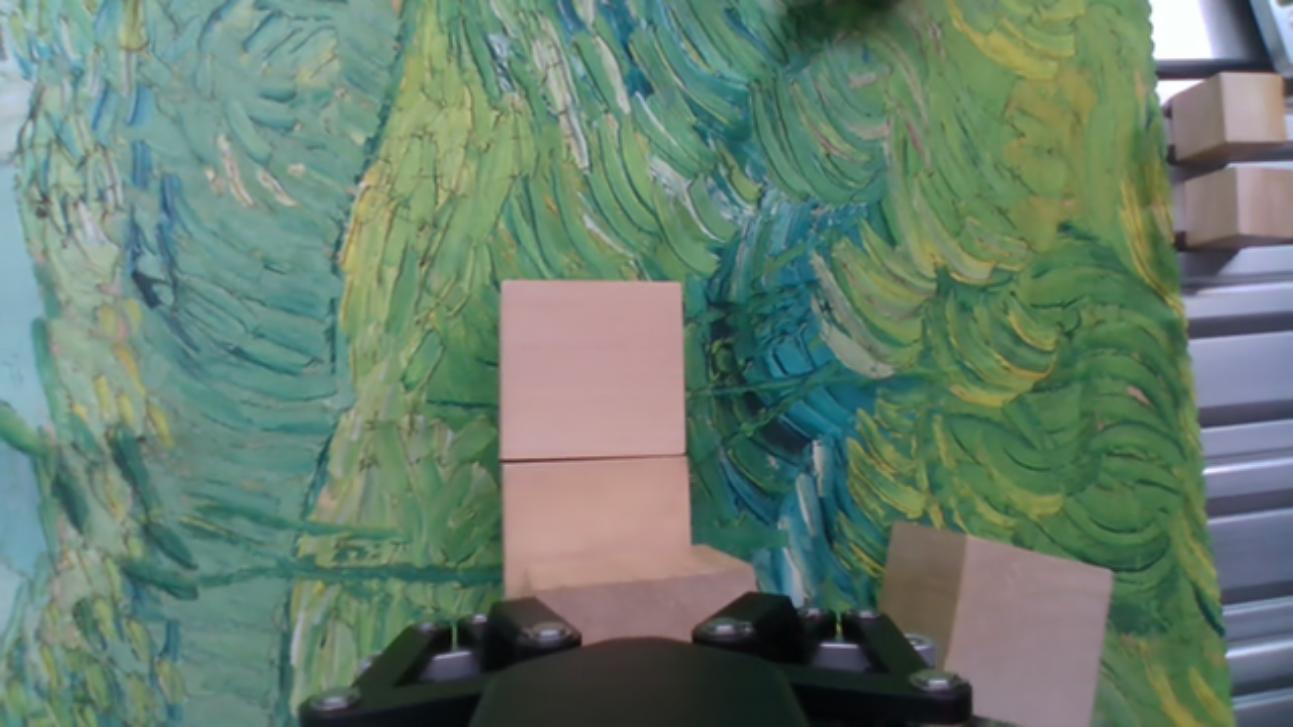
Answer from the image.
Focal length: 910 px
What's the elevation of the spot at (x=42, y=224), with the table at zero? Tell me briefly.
Its height is 0 mm.
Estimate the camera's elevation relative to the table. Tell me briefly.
It's 353 mm up.
